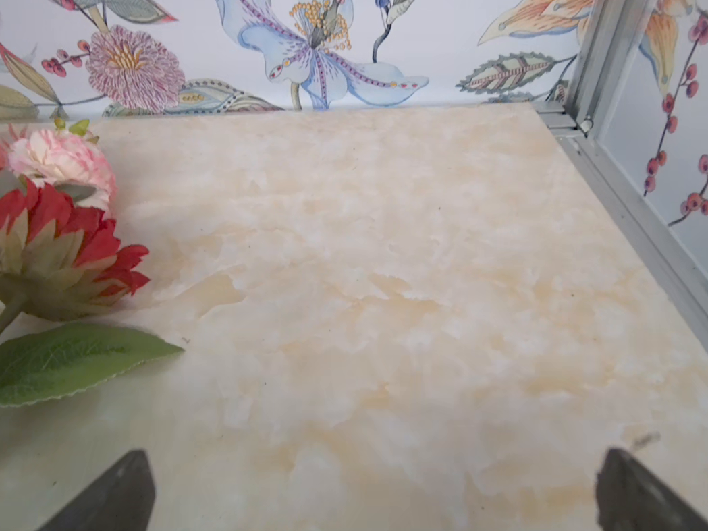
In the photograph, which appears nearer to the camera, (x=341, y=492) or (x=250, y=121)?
(x=341, y=492)

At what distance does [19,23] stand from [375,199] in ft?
1.179

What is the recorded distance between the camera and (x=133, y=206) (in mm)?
349

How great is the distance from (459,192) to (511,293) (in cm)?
10.0

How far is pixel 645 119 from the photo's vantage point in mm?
414

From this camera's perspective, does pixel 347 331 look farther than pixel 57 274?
Yes

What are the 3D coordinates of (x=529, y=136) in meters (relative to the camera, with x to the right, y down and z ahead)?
(0.165, -0.114, 0.410)

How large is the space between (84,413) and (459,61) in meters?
0.420

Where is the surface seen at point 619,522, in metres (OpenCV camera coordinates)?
(0.053, 0.047, 0.092)

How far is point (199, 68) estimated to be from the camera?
1.457 ft

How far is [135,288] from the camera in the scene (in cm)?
26.9

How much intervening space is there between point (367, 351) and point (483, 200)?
0.525ft

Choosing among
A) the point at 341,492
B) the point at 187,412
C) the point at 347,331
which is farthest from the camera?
the point at 347,331

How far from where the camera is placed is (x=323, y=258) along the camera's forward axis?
0.312 m

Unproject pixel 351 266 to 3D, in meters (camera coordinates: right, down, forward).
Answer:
(-0.001, -0.001, 0.307)

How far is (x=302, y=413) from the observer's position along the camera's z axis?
24.1 centimetres

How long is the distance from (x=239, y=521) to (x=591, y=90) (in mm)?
481

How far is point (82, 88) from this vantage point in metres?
0.451

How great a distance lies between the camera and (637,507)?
85mm

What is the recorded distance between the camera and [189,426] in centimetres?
23.7

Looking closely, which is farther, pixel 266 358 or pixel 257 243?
pixel 257 243

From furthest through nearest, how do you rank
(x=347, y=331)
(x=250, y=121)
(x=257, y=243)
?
(x=250, y=121) → (x=257, y=243) → (x=347, y=331)

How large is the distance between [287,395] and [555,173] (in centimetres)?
27.8
